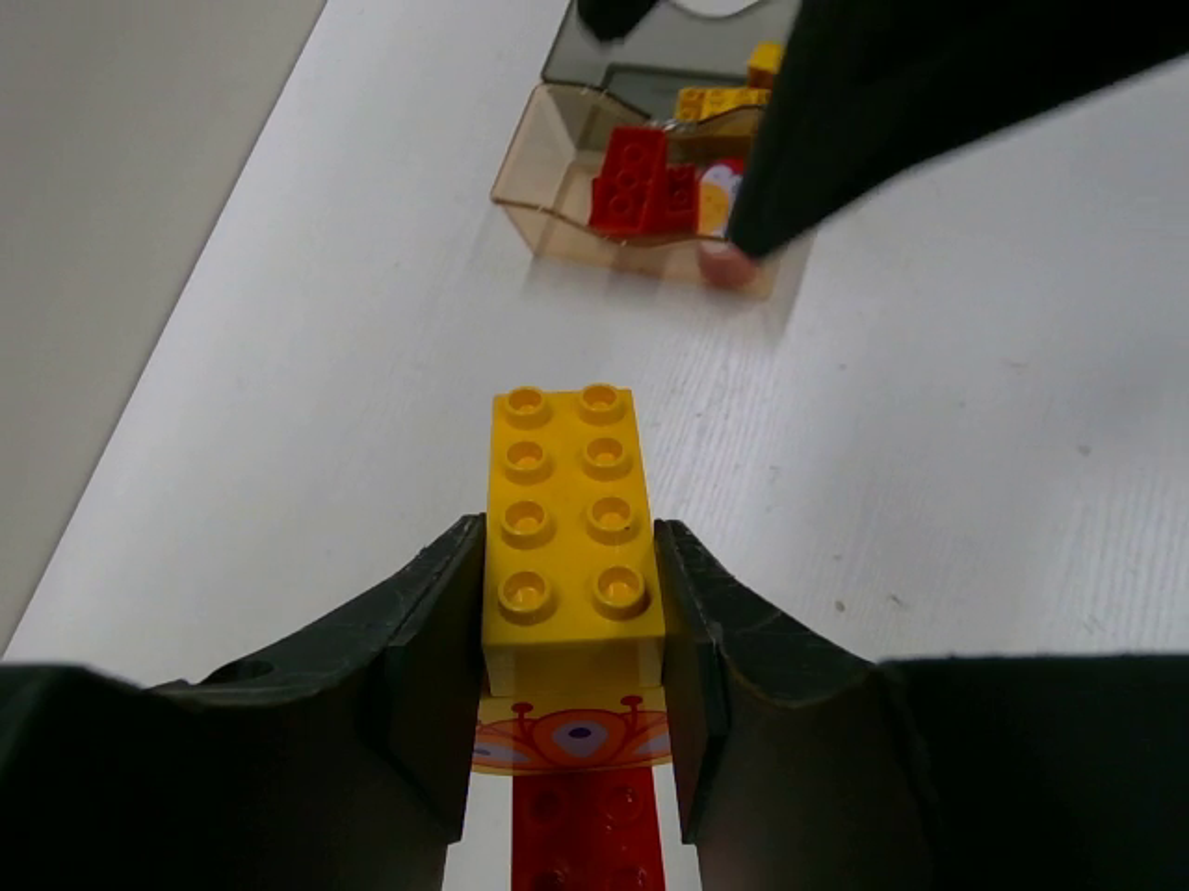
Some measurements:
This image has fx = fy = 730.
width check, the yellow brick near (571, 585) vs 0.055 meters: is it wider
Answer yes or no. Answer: No.
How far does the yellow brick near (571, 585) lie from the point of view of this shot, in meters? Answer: Approx. 0.129 meters.
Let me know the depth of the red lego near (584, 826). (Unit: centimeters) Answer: Approx. 14.6 centimeters.
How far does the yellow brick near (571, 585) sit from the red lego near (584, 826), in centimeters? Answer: Approx. 5.5 centimeters.
